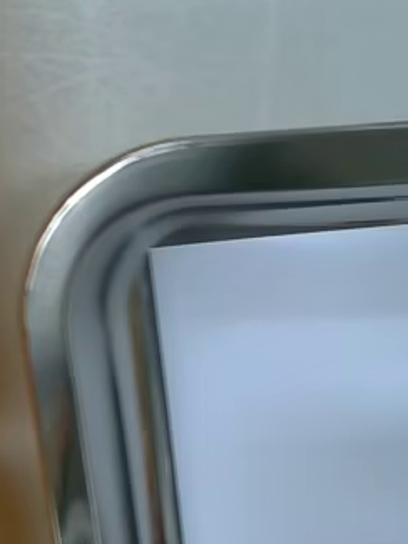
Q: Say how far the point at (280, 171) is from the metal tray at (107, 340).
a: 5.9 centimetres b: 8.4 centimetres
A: a
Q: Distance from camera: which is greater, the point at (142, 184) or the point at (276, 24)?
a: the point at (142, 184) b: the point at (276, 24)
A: b
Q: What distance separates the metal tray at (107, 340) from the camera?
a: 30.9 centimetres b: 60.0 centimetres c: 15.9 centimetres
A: c
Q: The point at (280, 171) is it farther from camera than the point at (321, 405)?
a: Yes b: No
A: b
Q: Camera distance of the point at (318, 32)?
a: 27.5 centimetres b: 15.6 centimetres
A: b
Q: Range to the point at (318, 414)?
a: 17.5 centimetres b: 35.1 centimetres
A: a
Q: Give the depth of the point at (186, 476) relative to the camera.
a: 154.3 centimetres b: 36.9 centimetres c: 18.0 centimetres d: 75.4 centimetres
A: c
